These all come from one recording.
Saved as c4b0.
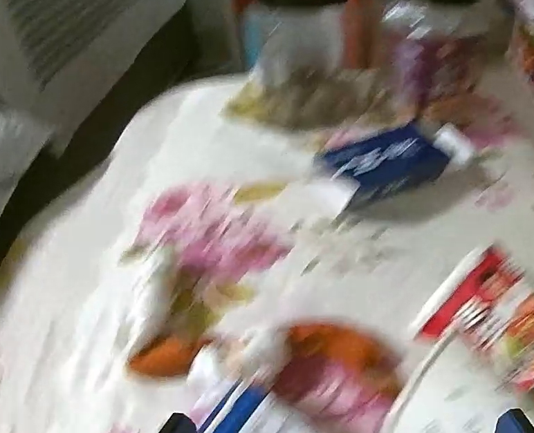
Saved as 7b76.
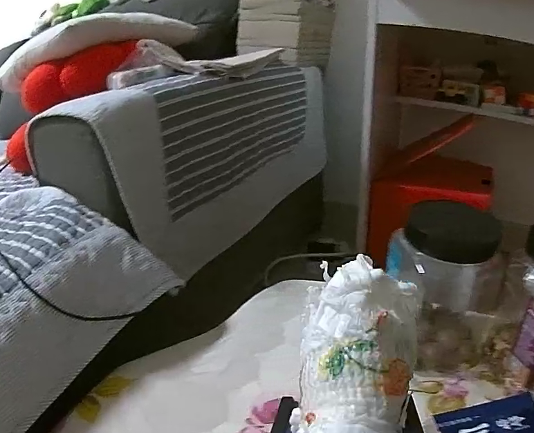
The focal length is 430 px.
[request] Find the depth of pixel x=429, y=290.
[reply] The depth is 0.360 m.
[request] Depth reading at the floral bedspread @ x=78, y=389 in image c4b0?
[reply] It's roughly 0.279 m from the lens.
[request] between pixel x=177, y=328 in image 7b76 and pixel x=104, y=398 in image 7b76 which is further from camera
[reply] Pixel x=177, y=328 in image 7b76 is deeper.
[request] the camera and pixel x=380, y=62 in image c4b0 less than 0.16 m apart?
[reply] no
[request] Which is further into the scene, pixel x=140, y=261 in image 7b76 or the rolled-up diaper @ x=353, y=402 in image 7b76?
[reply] The more distant is pixel x=140, y=261 in image 7b76.
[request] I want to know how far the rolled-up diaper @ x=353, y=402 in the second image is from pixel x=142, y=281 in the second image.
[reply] Roughly 0.435 m.
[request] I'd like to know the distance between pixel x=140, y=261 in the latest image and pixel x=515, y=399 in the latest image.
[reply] About 0.432 m apart.
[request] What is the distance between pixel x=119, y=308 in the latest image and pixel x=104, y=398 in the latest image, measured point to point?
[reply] Somewhere around 0.103 m.
